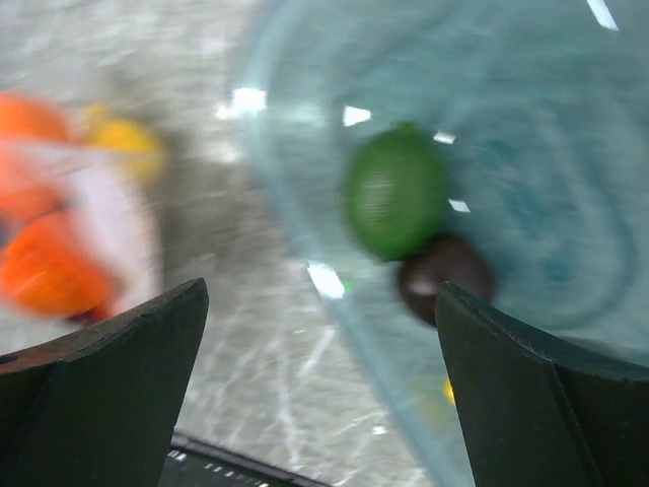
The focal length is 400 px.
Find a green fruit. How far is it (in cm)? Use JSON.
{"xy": [395, 192], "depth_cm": 23.2}
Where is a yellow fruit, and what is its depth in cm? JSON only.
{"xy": [123, 136], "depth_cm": 30.2}
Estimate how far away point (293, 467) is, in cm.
37.5
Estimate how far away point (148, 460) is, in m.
0.105
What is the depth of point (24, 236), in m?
0.272
